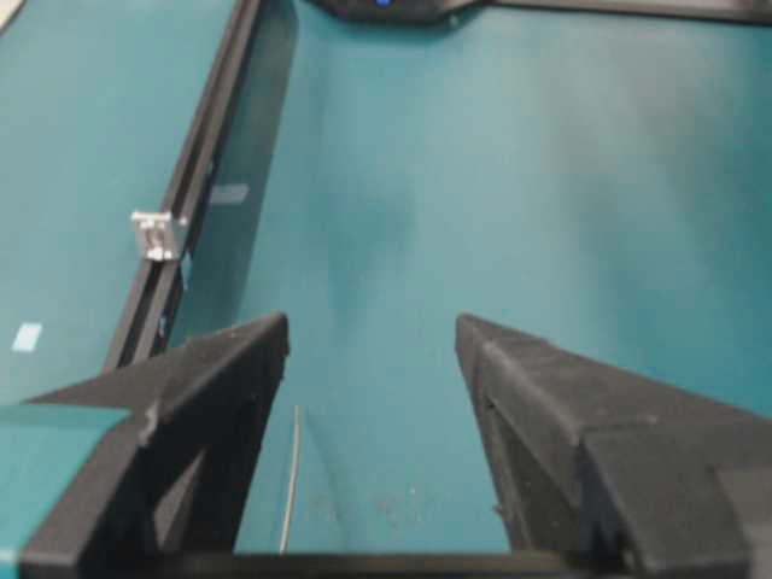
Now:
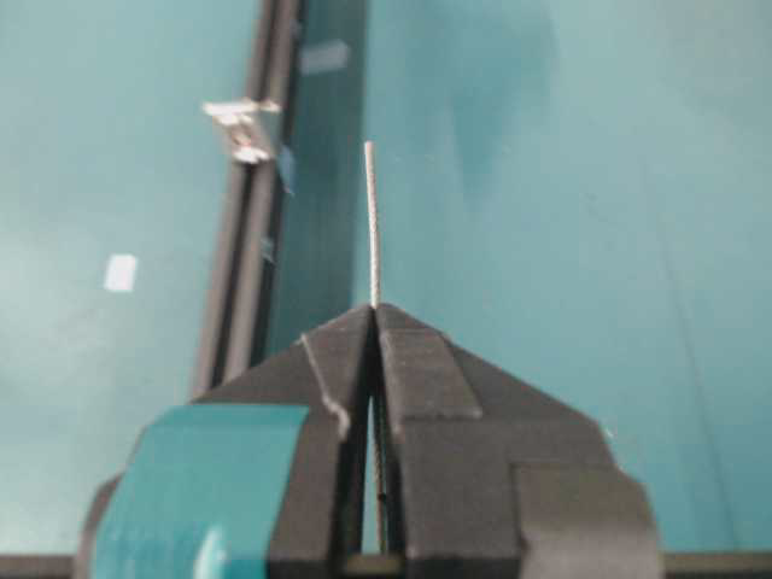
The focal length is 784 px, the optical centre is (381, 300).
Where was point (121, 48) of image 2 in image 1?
[57, 160]
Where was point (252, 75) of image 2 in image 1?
[170, 197]
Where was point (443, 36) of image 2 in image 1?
[326, 193]
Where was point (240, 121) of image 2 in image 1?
[156, 226]
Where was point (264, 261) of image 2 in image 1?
[157, 334]
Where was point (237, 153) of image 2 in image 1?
[149, 252]
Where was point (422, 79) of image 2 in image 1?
[305, 222]
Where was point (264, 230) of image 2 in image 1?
[161, 312]
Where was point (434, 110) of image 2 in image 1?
[311, 247]
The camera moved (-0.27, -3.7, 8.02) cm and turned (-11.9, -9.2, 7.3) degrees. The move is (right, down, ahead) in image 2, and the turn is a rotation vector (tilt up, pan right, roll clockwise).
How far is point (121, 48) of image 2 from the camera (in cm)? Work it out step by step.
Match in image 1: (57, 160)
Lens distortion: small
Corrected for the turn = (57, 160) rotated by (11.9, 9.2, -7.3) degrees = (158, 31)
Parallax in x = 158 - 121 = 37 px
Pixels from centre = 158 - 381 = -223 px
Depth = (focal length * move right - pixels from centre * move ahead) / parallax = (784 * (-0.27) - (-223) * 8.02) / 37 = (-211.68 - (-1788.46)) / 37 = 1576.78 / 37 = 42.6 cm
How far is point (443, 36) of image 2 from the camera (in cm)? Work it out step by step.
Match in image 1: (326, 193)
Lens distortion: small
Corrected for the turn = (326, 193) rotated by (11.9, 9.2, -7.3) degrees = (428, 20)
Parallax in y = 20 - 36 = -16 px
Pixels from centre = 20 - 300 = -280 px
Depth = (focal length * move down - pixels from centre * move ahead) / parallax = (784 * (-3.7) - (-280) * 8.02) / (-16) = (-2900.8 - (-2245.6)) / (-16) = -655.2 / (-16) = 41.0 cm
